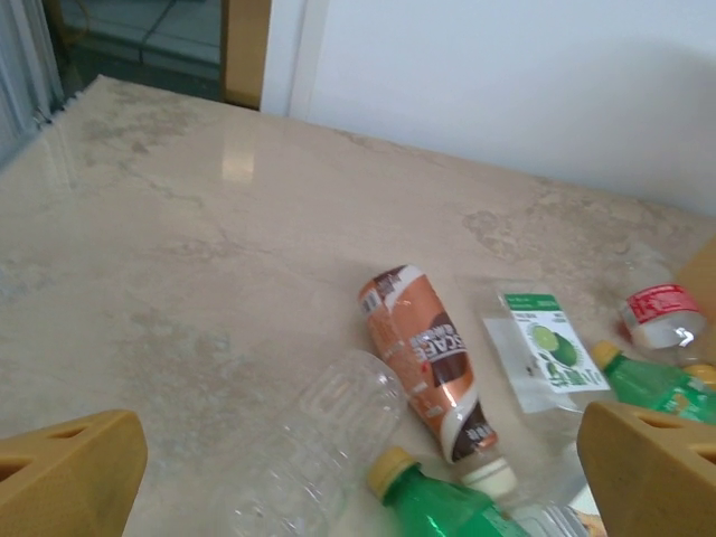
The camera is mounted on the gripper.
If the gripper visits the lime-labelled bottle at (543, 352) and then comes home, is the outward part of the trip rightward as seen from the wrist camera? Yes.
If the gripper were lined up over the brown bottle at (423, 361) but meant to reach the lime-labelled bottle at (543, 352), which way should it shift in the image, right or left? Right.
